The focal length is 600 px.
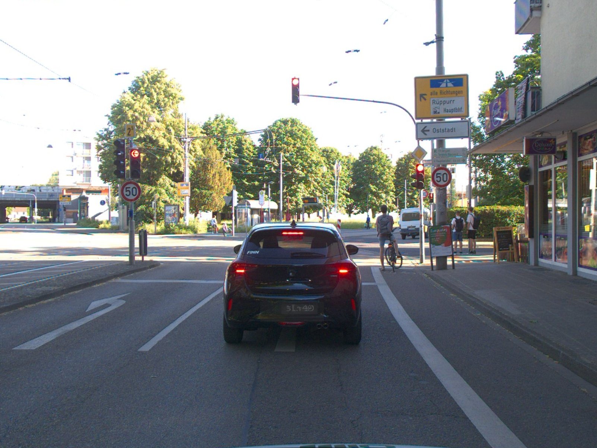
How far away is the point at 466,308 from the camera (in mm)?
10106

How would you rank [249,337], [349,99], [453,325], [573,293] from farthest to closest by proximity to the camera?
[349,99] > [573,293] > [453,325] > [249,337]

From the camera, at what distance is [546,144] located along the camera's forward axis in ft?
44.8

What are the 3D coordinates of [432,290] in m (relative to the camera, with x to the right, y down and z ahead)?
(2.85, 1.35, 12.75)

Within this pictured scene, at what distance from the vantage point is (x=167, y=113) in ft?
192

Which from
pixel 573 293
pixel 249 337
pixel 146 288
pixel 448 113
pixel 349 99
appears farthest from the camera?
pixel 349 99

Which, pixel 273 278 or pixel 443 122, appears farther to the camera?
pixel 443 122

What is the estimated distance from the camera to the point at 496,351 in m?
7.03

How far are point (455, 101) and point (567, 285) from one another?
7313mm

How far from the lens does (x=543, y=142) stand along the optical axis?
13.7 m

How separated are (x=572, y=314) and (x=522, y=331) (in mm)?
1058

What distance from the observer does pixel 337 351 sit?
681 centimetres

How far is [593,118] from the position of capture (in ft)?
39.2

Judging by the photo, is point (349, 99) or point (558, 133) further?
point (349, 99)

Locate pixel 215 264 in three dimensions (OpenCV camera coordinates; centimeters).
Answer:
(-259, 122, 1898)

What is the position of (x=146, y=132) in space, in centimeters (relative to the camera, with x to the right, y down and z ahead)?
(-1416, -813, 5672)

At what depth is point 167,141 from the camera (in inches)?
2329

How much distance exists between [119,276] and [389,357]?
9.74 m

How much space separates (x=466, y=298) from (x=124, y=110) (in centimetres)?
5121

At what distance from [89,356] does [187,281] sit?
24.9 feet

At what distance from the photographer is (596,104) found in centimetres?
1045

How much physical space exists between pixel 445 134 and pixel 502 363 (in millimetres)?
11725

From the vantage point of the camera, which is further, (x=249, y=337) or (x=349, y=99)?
(x=349, y=99)
